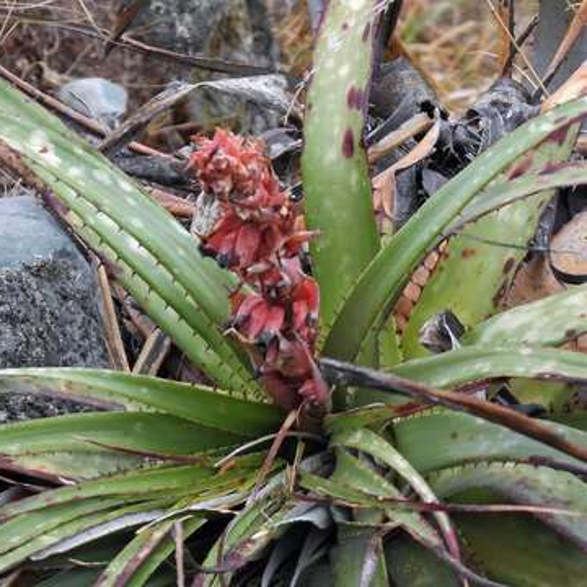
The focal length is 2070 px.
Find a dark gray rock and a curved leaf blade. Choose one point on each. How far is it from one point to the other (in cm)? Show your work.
Dark gray rock: at (20, 300), depth ≈ 195.9 cm
Curved leaf blade: at (108, 227), depth ≈ 173.5 cm
Offset in the image plane ≈ 10.8 cm
Depth offset = 195.9 - 173.5 = 22.4 cm
Distance = sqrt(offset in the image plane^2 + depth offset^2) = sqrt(10.8^2 + 22.4^2) = 24.9 cm
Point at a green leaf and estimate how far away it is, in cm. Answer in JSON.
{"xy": [43, 383], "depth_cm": 164.4}
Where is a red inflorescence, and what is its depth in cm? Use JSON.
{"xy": [264, 264], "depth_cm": 147.0}
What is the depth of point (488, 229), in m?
1.79
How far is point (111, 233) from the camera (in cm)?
173.4
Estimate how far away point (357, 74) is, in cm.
175.3
